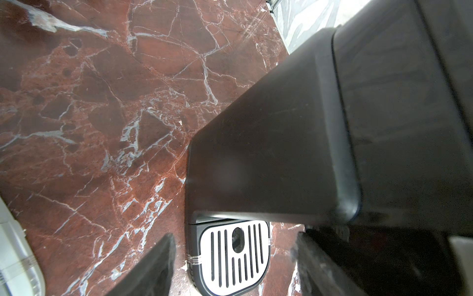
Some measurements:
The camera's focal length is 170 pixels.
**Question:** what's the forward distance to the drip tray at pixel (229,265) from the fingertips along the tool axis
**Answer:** about 4 centimetres

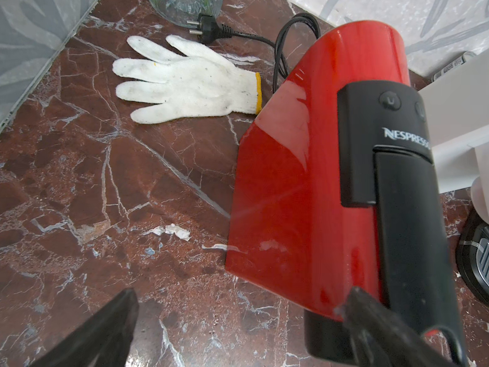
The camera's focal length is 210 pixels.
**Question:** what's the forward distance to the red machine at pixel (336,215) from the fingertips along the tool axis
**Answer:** about 3 centimetres

